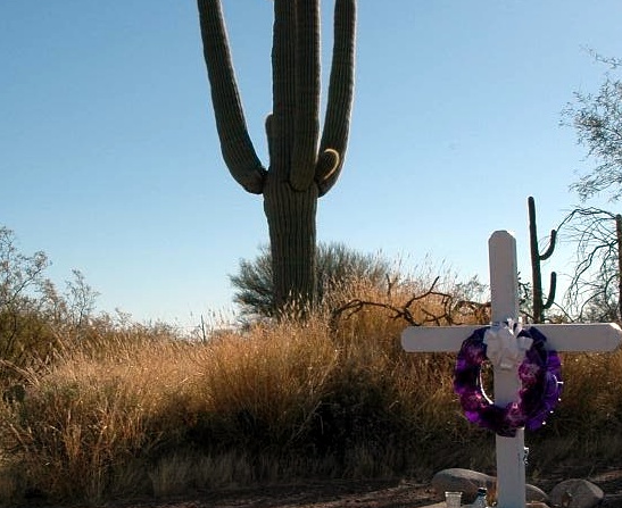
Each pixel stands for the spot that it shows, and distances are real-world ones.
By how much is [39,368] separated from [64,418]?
195 inches

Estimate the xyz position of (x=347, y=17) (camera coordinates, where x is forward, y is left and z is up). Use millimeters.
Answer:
(18057, -606, 3959)

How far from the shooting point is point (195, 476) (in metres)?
10.3

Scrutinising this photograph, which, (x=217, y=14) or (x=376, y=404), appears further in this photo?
(x=217, y=14)

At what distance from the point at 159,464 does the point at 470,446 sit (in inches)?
136

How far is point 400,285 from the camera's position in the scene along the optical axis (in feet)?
49.1

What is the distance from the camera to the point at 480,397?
6.37 meters

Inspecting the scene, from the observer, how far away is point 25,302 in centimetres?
1782

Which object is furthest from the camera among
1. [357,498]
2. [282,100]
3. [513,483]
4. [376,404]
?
[282,100]

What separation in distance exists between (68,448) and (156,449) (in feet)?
4.32

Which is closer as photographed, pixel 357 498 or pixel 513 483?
pixel 513 483

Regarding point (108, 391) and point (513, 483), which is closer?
point (513, 483)

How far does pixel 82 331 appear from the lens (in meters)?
17.4

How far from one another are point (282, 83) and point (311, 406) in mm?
7495

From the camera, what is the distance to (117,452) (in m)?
10.3

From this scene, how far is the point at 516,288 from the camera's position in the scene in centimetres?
662

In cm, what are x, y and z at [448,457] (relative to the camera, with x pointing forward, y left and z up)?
(1141, -145, -215)

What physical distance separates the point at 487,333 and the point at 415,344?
78cm

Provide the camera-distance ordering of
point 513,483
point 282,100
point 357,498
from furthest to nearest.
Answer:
point 282,100 > point 357,498 > point 513,483

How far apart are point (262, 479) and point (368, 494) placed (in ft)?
4.93

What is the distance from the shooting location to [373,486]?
10029 millimetres

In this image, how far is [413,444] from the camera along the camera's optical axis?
454 inches

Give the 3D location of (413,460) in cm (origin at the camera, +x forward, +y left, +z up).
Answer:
(1126, -106, -216)
